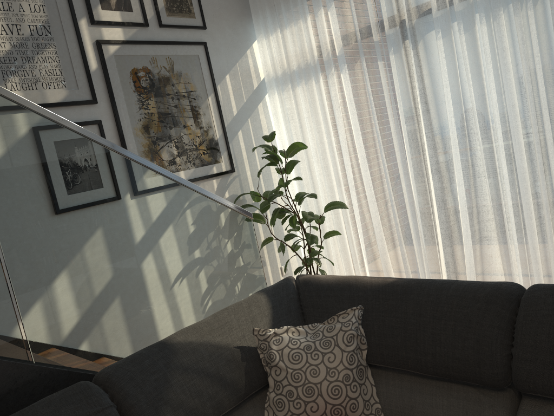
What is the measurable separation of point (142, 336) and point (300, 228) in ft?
7.67

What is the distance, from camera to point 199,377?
5.05ft

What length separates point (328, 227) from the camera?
12.4ft

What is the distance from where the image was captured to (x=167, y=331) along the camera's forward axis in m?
1.88

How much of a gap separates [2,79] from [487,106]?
271cm

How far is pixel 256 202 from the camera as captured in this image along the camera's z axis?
3850mm

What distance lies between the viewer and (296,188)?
3.99 meters

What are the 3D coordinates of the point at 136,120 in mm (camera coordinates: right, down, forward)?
(-913, -568, 3121)

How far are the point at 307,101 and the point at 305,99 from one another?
2 cm

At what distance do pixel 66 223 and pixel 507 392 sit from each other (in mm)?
1483

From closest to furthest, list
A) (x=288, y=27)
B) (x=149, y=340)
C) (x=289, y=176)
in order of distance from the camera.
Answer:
1. (x=149, y=340)
2. (x=288, y=27)
3. (x=289, y=176)

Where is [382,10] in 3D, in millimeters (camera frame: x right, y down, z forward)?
(684, -1275, 3103)

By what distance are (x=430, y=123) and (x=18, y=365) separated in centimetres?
257

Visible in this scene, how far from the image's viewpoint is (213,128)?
357 centimetres

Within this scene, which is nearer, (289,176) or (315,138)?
(315,138)

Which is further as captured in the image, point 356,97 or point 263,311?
point 356,97

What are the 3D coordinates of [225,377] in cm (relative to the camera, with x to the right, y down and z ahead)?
(-17, 56, 158)

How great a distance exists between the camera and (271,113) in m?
3.91

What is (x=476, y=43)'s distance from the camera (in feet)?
9.07

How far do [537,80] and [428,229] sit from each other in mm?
1129

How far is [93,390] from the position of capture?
140 centimetres

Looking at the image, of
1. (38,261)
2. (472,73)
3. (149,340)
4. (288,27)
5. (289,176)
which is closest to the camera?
(38,261)
